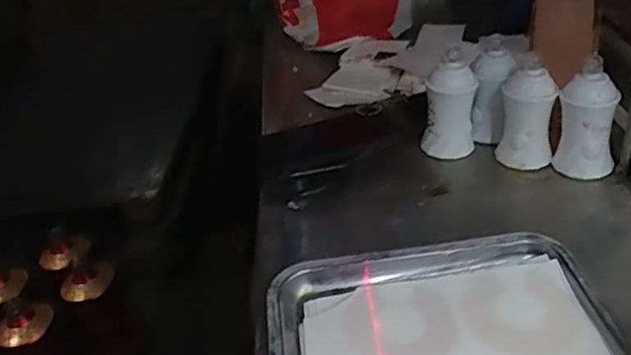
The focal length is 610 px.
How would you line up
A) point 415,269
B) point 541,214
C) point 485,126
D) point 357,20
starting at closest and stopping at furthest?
point 415,269 < point 541,214 < point 485,126 < point 357,20

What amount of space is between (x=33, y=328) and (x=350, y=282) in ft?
1.75

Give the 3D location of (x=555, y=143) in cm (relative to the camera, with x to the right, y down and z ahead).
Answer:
(25.8, -3.7, 64.3)

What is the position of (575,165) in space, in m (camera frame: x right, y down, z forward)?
(0.270, -0.013, 0.621)

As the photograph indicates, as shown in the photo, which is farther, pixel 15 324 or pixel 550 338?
pixel 15 324

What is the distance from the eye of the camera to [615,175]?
61.3 centimetres

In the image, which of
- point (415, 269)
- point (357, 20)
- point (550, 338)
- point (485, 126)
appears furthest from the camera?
point (357, 20)

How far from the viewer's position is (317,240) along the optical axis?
58.5cm

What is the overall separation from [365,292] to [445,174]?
205 mm

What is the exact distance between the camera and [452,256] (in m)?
0.52

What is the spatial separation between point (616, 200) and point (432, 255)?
21.0 cm

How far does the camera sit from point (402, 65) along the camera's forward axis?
874 millimetres

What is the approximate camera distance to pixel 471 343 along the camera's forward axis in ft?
1.49

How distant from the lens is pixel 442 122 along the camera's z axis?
2.205 feet

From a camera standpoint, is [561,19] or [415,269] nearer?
[415,269]

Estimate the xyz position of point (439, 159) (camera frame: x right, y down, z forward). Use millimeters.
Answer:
(140, -20, 680)

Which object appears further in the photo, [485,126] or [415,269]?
[485,126]

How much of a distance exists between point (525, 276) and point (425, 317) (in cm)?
9.4

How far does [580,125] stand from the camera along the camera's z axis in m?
0.60

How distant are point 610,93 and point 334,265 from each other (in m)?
0.32

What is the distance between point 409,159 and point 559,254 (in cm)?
21.8

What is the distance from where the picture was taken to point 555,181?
63.5 centimetres

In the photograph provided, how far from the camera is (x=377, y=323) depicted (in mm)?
480
